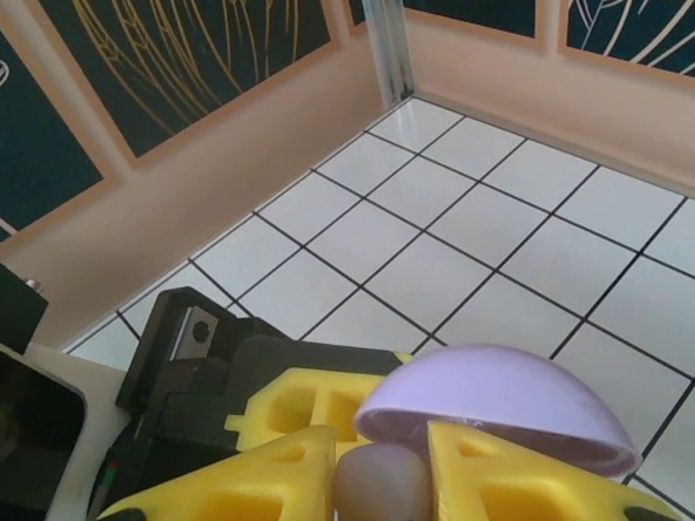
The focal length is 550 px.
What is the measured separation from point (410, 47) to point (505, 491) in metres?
0.812

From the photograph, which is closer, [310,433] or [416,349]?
[310,433]

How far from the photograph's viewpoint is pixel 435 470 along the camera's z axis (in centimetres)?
7.4

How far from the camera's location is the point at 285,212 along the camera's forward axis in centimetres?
68.9

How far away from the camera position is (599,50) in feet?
1.873

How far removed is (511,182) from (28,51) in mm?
521

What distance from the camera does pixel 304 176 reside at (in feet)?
2.401

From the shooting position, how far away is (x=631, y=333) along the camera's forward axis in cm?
47.1

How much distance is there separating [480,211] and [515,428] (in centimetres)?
55.1

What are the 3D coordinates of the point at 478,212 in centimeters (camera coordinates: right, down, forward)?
(14.9, -5.5, 61.3)

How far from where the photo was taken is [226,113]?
0.692m

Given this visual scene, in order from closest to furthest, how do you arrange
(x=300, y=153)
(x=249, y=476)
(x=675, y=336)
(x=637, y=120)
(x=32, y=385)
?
(x=249, y=476), (x=32, y=385), (x=675, y=336), (x=637, y=120), (x=300, y=153)

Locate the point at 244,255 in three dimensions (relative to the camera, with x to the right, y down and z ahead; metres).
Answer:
(-0.122, -0.007, 0.653)

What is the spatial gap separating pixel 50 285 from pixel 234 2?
39.2cm

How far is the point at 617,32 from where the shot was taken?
54.2 centimetres

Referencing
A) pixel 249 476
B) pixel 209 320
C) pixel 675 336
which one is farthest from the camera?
pixel 675 336

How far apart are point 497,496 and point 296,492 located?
26 millimetres

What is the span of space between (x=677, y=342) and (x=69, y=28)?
2.097 feet

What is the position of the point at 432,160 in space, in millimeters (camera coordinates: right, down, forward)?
(110, -129, 694)

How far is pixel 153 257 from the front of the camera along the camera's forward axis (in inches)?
27.25

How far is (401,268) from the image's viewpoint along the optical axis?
1.915 feet

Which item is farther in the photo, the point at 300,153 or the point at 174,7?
the point at 300,153

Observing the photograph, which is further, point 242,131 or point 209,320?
point 242,131
